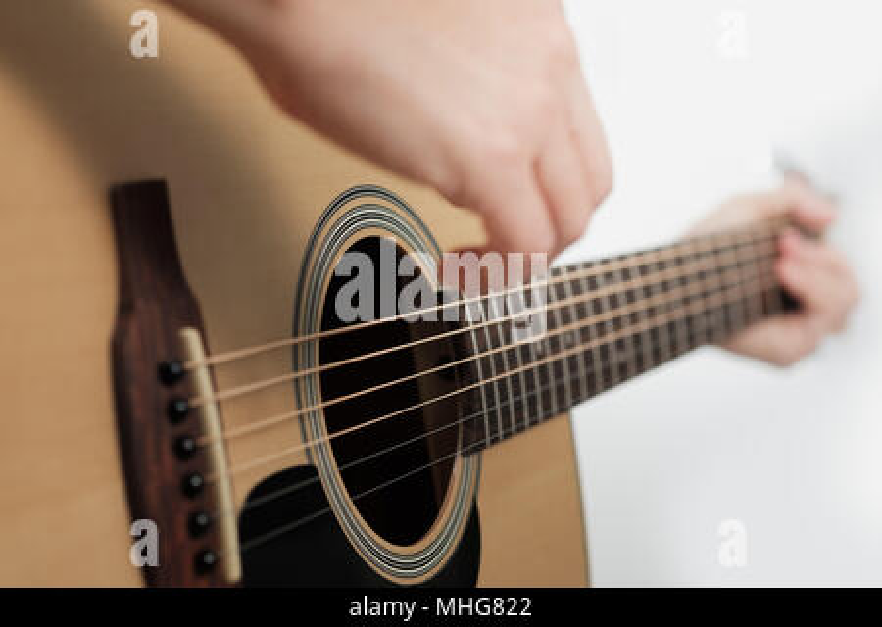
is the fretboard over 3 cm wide Yes
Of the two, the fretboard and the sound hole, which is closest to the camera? The sound hole
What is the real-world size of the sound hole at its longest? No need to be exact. 10 cm
